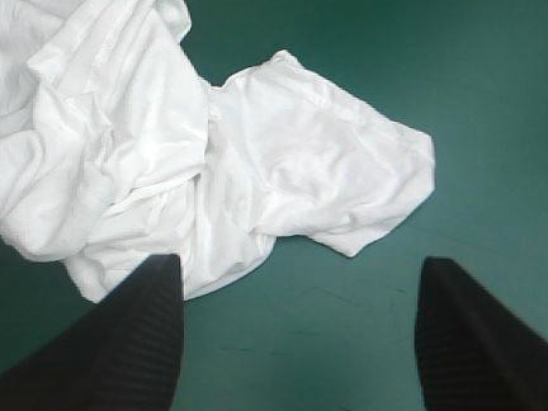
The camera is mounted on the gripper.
> left or right of the gripper, the T-shirt at (180,157)? Answer in a sentence.
Compared with the jaws, the T-shirt at (180,157) is off to the left.
> The T-shirt at (180,157) — depth in centimetres? A rough figure will do. Answer in a sentence.
Relative to the camera, the T-shirt at (180,157) sits at a depth of 42 cm.
